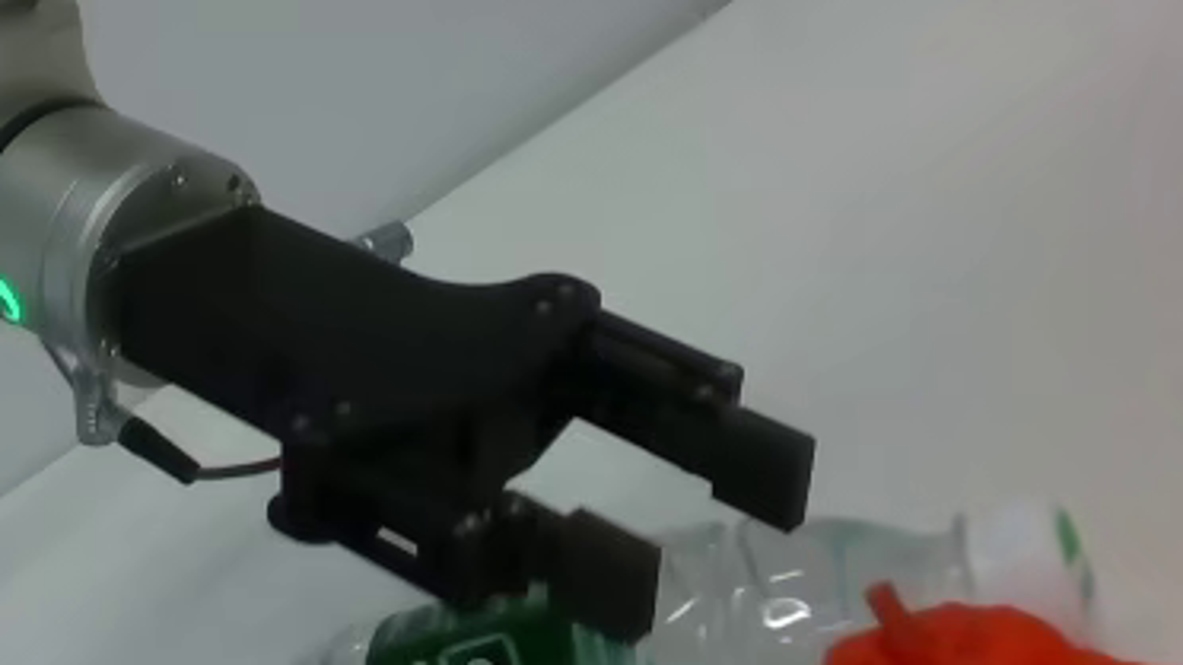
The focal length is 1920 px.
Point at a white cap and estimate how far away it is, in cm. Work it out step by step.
Position in the image: (1022, 548)
Endpoints: (975, 586), (1090, 563)
Apparent size = √((1090 - 975)² + (586 - 563)²) = 117 px
True size ≈ 2.2 cm
Distance = focal length × true size / apparent size = 1920 × 2.2 / 117 = 36.1 cm
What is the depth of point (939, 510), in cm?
48.3
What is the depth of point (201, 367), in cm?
37.2
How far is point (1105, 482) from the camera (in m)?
0.456
